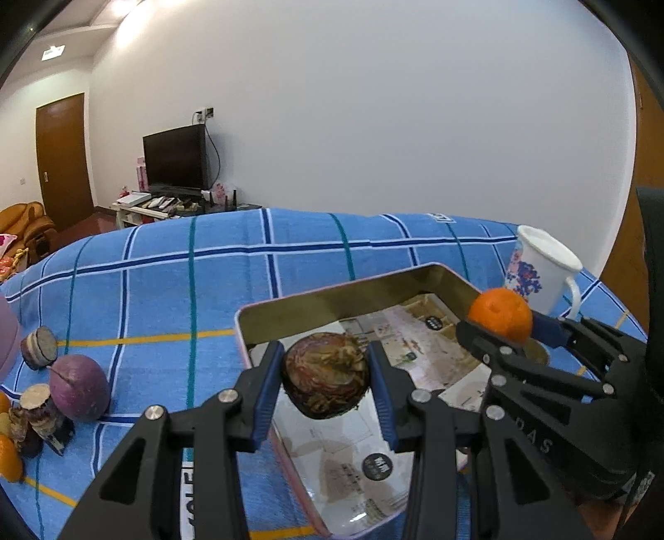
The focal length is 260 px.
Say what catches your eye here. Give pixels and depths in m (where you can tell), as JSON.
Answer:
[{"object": "dark brown mangosteen", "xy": [326, 380], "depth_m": 0.097}, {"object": "blue checked cloth", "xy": [166, 291], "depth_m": 0.206}, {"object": "purple fruit", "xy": [79, 393]}, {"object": "open metal tin", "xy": [332, 297], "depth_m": 0.199}]

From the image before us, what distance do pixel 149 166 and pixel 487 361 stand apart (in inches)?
89.37

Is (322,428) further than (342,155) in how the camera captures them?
No

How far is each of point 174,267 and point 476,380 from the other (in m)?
0.290

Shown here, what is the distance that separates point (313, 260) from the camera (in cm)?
24.8

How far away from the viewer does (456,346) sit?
0.678ft

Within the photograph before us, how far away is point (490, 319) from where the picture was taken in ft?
0.420

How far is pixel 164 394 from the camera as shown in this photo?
0.474 ft

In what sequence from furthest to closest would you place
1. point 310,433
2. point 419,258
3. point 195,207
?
point 195,207 → point 419,258 → point 310,433

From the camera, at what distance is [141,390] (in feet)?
0.468

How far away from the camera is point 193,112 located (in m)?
1.293

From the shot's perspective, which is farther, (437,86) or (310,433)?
(437,86)

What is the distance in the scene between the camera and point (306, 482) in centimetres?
11.2

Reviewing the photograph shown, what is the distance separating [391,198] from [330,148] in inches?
15.33

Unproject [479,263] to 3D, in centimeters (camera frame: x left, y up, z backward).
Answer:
(-20.6, 2.8, -29.4)

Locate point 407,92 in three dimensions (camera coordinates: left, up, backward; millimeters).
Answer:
(-364, 850, -842)

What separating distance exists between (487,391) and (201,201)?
1.605 metres

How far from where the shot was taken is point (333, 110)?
40.28 inches
